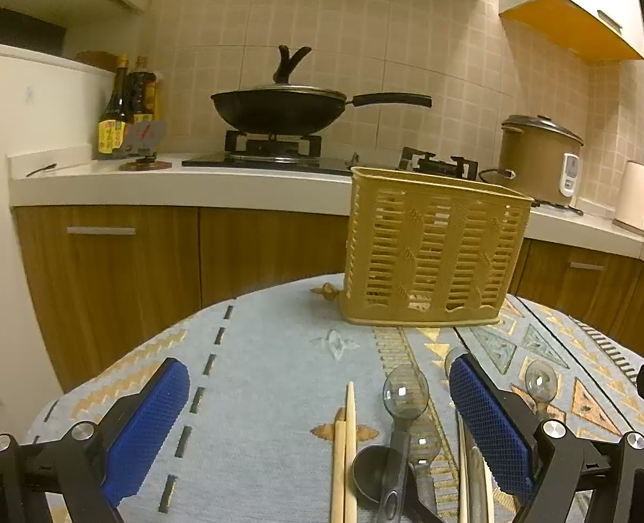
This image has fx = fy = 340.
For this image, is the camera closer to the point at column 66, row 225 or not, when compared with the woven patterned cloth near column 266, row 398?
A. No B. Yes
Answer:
A
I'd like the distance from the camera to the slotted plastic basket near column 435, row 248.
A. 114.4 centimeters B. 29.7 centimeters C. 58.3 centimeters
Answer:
B
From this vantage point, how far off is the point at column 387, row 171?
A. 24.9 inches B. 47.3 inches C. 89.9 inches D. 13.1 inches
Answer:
D
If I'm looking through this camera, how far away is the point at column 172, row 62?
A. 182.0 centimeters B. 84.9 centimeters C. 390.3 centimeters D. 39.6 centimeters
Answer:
B
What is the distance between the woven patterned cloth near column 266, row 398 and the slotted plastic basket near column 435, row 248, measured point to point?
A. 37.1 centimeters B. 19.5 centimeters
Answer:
B
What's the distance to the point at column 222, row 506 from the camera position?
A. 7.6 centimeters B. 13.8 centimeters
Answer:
B
